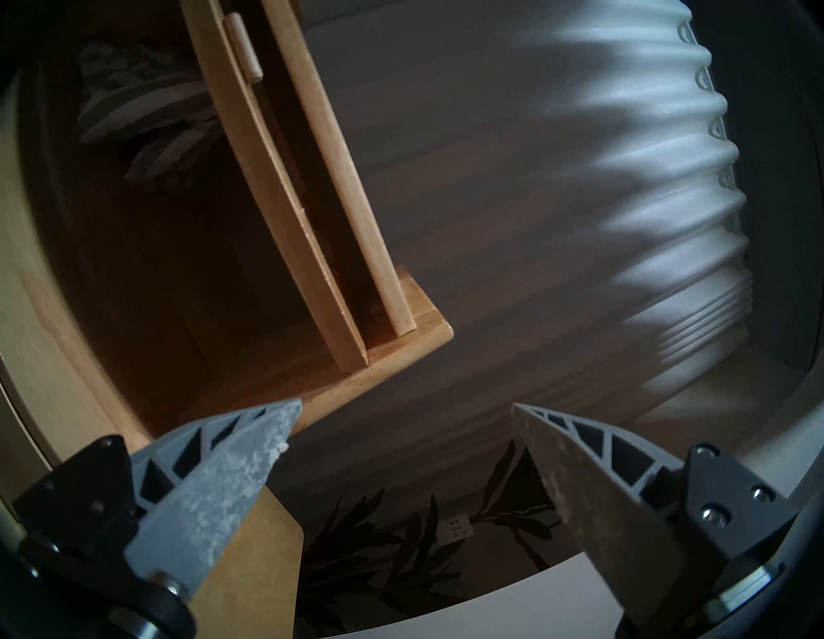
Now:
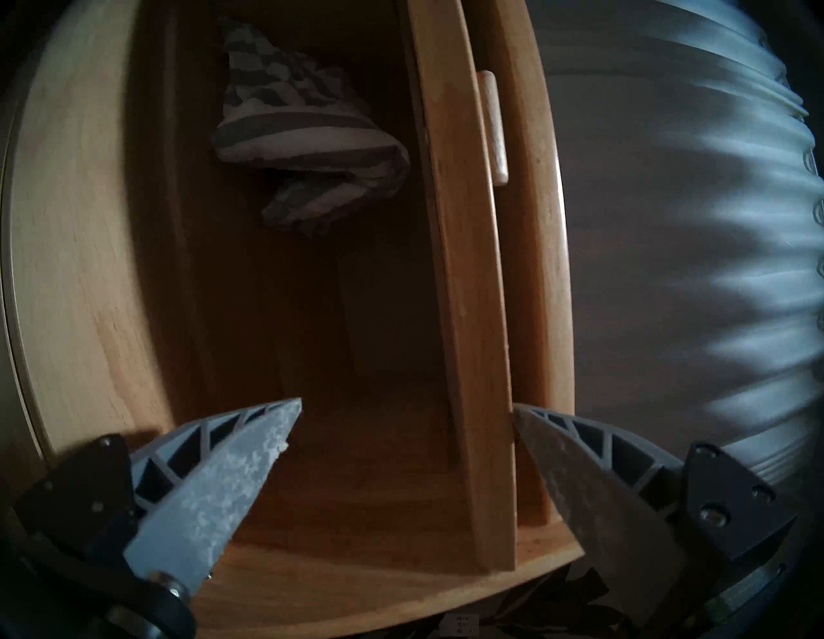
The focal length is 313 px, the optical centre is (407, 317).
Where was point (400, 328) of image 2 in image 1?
hidden
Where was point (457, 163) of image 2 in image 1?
[219, 73]
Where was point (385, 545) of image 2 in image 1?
[279, 392]
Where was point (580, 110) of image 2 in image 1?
[432, 31]
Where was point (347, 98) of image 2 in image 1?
[179, 66]
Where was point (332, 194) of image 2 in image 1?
[176, 143]
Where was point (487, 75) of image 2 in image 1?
[232, 15]
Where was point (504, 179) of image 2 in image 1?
[258, 76]
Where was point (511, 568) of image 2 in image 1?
[366, 366]
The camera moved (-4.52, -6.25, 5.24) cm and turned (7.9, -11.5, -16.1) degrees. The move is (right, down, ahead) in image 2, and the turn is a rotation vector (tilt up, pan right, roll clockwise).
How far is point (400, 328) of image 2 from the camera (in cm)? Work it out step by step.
In image 1: hidden, so can't triangulate
Depth by eye ≈ 42.9 cm
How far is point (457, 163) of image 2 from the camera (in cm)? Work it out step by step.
In image 1: (219, 73)
Lens distortion: too large to triangulate
Depth by eye ≈ 10.0 cm
